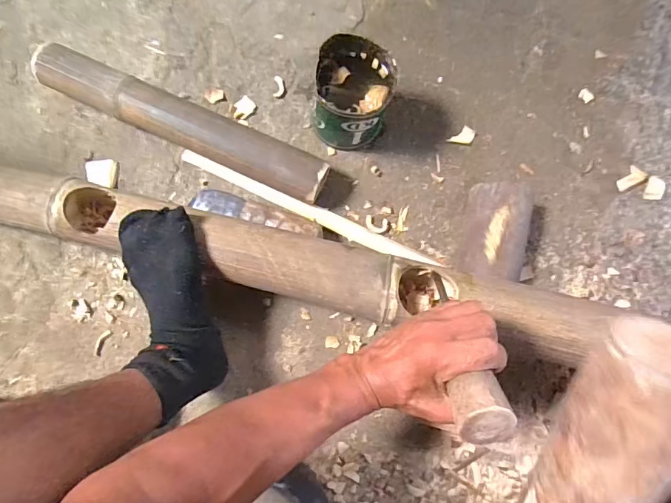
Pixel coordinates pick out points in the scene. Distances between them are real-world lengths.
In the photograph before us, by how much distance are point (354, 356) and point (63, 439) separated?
0.253 meters

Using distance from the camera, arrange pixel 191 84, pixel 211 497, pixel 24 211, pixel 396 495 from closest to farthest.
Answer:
pixel 211 497 < pixel 24 211 < pixel 396 495 < pixel 191 84

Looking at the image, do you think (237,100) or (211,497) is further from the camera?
(237,100)

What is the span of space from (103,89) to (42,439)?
452 mm

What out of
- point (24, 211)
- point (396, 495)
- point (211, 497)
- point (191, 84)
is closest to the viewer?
point (211, 497)

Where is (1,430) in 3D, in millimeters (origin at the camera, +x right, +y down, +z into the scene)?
(-237, 127, 298)

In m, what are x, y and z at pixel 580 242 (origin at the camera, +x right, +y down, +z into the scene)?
(0.321, -0.012, 0.621)

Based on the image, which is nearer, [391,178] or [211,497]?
[211,497]

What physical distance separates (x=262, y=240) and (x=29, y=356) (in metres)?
0.383

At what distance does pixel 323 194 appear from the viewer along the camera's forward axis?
61.8 cm

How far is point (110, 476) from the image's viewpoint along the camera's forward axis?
0.922 feet

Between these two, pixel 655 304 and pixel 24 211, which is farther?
pixel 655 304

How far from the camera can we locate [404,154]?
0.639 m

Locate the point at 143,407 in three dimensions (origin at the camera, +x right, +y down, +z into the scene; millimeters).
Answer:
(-186, 151, 419)

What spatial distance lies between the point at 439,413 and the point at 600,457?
0.203 m

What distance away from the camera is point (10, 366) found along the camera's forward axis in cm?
57.2

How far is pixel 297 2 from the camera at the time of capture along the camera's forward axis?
65.7 cm

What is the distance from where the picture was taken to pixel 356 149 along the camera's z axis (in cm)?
63.3

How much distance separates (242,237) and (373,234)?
0.624 ft

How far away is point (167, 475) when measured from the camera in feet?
0.974

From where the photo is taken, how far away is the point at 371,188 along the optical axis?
2.052 feet

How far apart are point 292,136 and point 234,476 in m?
0.454

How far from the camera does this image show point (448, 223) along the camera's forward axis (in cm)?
62.1
